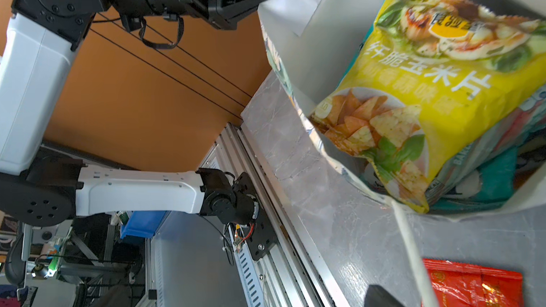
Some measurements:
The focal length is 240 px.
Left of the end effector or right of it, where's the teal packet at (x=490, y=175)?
Should be right.
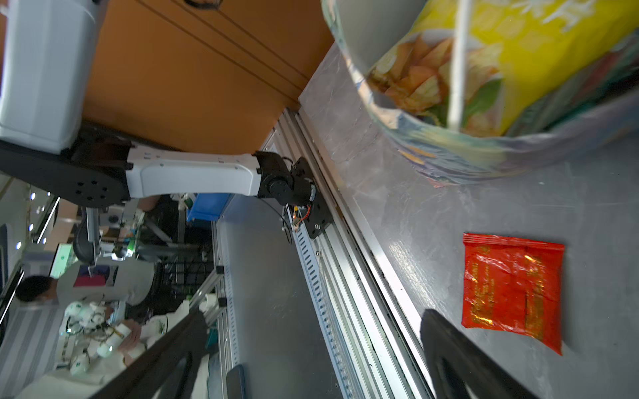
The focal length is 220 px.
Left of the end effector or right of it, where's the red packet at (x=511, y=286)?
Should be right.
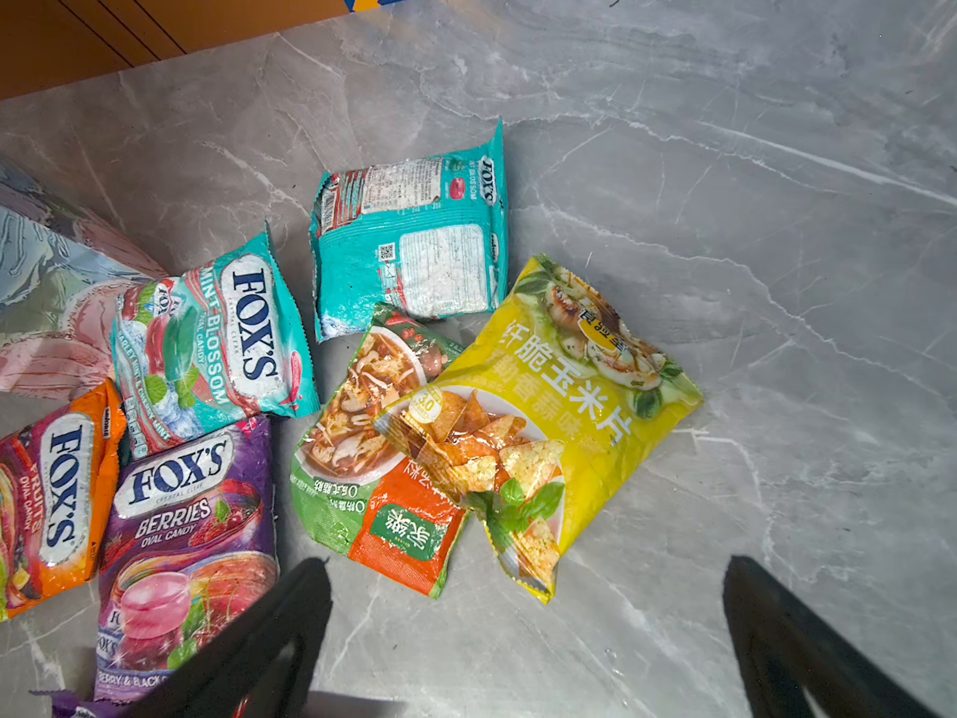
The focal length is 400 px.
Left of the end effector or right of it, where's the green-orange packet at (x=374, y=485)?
Should be left.
